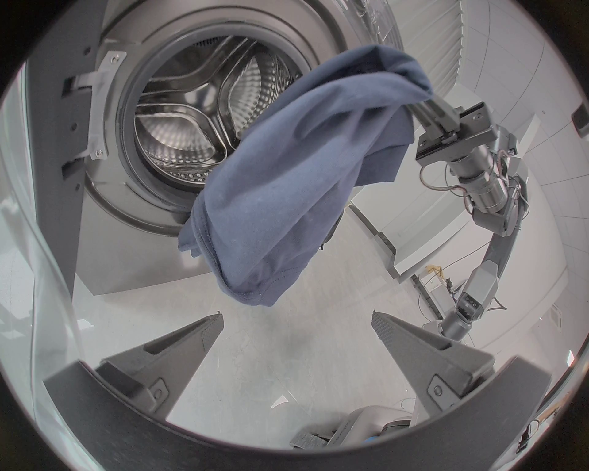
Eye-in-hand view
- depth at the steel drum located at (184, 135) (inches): 14.4
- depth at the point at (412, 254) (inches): 59.1
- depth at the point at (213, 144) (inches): 17.7
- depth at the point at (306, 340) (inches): 21.9
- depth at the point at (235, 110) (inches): 15.4
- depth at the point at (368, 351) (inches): 26.9
